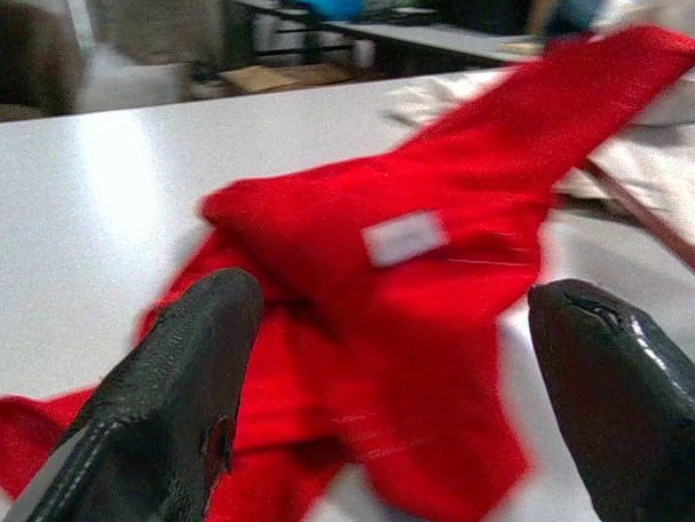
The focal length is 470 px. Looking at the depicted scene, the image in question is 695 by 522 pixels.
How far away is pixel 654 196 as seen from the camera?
14.55 inches

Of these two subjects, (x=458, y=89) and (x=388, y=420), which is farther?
(x=458, y=89)

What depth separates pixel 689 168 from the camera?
37.7 cm

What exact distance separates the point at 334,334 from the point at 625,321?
14.7 centimetres

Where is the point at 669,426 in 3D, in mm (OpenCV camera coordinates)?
(42, 22, 60)

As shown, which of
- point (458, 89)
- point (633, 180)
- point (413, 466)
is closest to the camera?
point (413, 466)

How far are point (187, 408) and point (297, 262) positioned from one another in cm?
15.5

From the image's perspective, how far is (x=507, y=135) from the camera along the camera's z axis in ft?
0.855

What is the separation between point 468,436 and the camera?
15.2 cm

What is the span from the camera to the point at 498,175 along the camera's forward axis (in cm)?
23.8

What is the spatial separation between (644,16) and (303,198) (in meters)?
0.371

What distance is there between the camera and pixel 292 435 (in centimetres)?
17.8

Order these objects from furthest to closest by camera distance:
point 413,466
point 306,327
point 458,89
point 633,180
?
point 458,89, point 633,180, point 306,327, point 413,466

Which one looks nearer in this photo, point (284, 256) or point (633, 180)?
point (284, 256)

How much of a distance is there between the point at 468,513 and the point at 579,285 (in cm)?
9.6

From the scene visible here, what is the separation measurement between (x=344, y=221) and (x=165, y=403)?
0.154m

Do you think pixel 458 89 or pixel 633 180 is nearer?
pixel 633 180

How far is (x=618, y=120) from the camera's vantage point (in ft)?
0.738

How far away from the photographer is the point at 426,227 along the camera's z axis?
201 millimetres

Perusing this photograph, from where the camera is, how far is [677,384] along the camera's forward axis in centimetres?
6.2

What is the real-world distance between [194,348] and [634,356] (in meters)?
0.064

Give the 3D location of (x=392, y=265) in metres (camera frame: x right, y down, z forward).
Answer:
(0.019, 0.002, 0.198)

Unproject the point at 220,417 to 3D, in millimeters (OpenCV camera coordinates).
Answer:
(-21, 25, 76)
